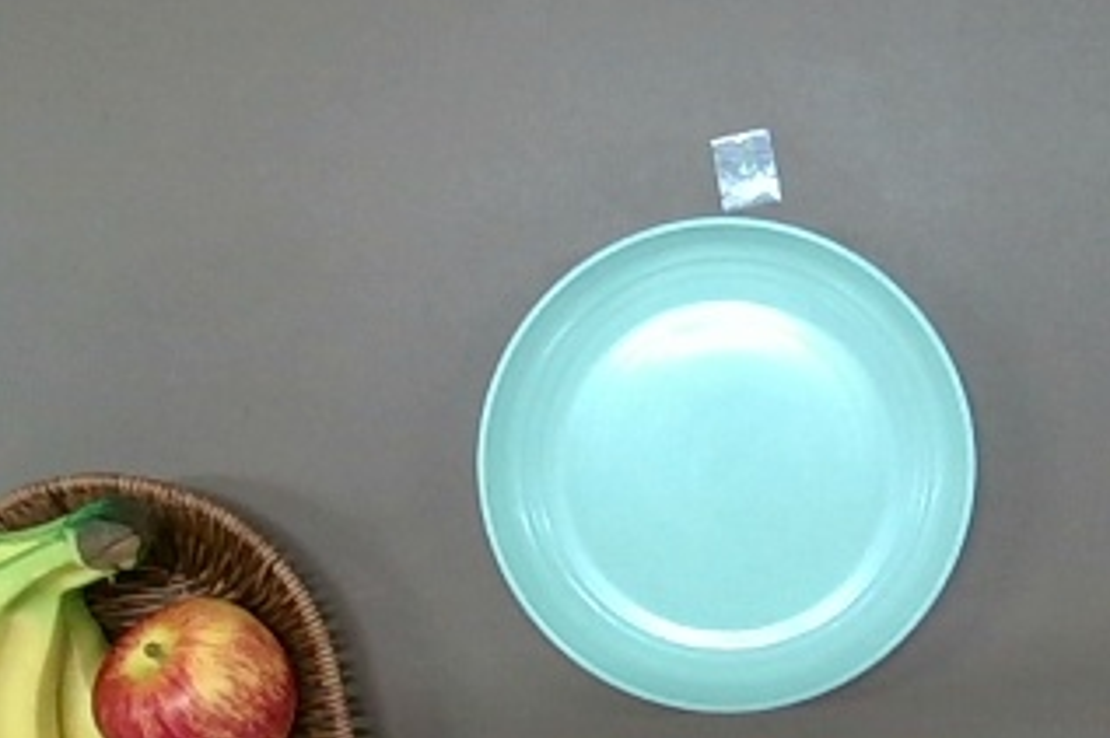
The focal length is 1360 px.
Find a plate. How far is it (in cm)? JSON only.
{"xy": [730, 428], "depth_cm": 55.6}
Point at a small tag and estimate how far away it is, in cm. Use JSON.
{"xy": [744, 152], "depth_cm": 54.8}
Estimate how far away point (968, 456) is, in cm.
53.0
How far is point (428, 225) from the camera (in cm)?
56.6
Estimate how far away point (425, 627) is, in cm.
58.4
